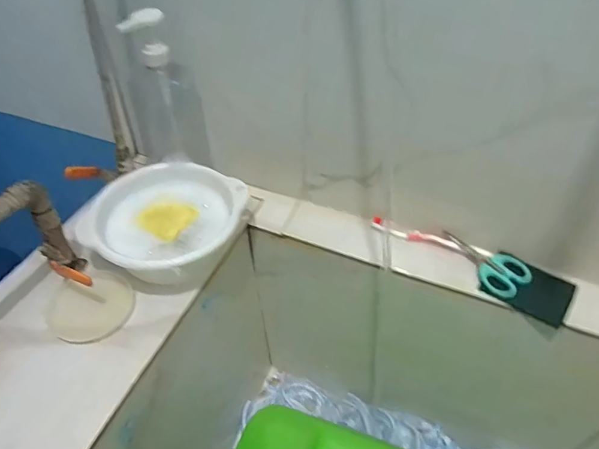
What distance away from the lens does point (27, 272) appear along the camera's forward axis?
627 mm

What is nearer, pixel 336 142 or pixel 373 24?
pixel 373 24

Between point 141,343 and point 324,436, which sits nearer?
point 324,436

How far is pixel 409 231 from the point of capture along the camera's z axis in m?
0.683

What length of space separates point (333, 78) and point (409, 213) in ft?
0.735

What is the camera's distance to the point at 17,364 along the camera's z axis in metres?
0.528

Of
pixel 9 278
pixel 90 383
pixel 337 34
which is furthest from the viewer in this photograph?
pixel 9 278

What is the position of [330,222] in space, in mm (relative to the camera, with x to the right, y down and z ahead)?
(47, -3, 713)

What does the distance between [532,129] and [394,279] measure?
0.263m

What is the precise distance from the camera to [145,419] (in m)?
0.553

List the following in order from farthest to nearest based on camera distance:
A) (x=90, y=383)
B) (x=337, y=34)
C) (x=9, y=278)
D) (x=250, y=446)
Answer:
(x=9, y=278) → (x=337, y=34) → (x=90, y=383) → (x=250, y=446)

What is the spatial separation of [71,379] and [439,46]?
0.588 metres

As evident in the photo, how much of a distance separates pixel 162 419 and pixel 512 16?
649mm

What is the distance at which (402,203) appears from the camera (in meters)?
0.670

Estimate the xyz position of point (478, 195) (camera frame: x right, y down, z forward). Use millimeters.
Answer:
(237, -39, 624)

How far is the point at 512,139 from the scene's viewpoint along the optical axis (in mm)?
564

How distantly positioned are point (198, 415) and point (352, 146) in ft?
1.628

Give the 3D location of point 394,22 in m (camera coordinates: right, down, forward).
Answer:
(0.110, -0.236, 0.543)

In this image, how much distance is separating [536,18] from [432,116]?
0.482ft

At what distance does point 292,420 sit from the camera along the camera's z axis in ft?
1.495

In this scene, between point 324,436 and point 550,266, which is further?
point 550,266

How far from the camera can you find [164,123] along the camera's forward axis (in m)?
0.758

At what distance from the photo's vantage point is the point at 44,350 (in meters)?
0.533
